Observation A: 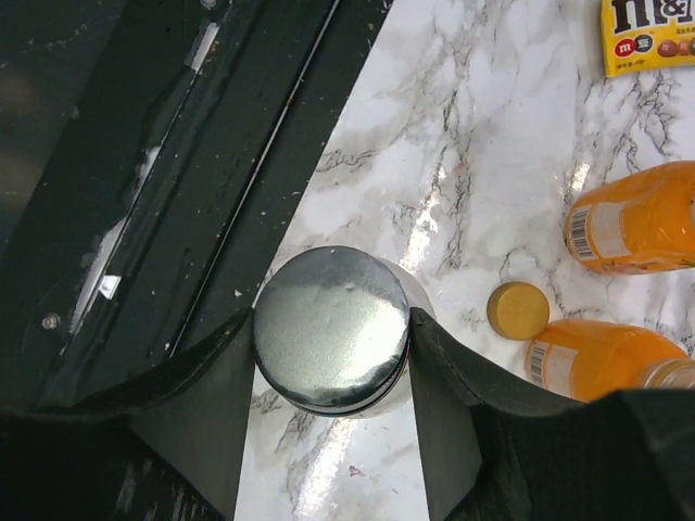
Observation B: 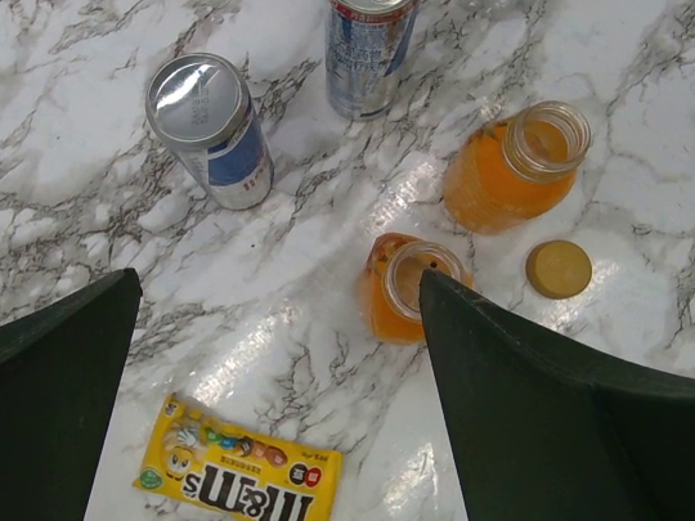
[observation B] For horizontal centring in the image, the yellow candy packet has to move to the right.
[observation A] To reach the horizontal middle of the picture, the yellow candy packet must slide left.
